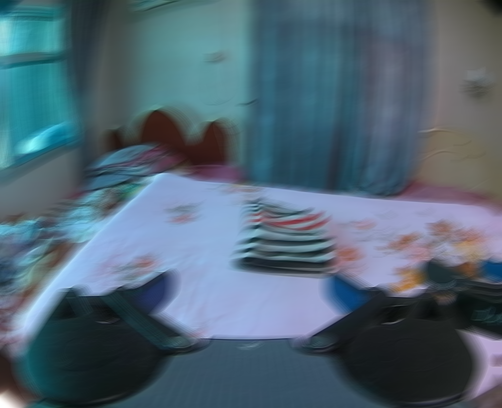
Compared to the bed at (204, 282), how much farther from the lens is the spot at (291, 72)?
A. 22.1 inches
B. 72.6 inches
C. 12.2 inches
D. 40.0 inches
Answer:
D
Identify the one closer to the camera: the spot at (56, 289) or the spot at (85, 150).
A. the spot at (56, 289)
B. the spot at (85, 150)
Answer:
A
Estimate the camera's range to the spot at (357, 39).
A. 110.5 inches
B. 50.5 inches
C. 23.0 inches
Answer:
B
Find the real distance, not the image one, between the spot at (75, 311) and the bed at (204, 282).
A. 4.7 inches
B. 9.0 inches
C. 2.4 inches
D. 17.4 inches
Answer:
D
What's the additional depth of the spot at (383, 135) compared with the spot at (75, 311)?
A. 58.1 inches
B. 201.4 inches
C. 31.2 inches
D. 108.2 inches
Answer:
A
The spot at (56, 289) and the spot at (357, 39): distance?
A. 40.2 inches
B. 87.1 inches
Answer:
B
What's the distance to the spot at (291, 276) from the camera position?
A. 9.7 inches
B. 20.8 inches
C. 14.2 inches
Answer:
B
